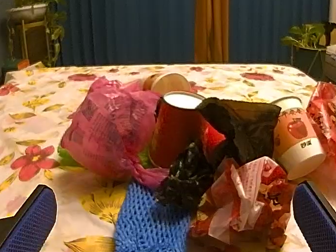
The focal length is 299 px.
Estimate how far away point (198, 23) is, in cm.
314.9
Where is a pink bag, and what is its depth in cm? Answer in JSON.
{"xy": [107, 131], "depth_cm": 28.8}
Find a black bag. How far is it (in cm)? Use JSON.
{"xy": [239, 126], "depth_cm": 25.0}
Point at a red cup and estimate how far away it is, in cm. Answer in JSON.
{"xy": [173, 128], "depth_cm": 32.3}
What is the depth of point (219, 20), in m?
3.13
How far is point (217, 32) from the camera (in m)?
3.18
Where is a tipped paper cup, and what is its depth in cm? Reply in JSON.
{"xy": [298, 141], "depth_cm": 30.2}
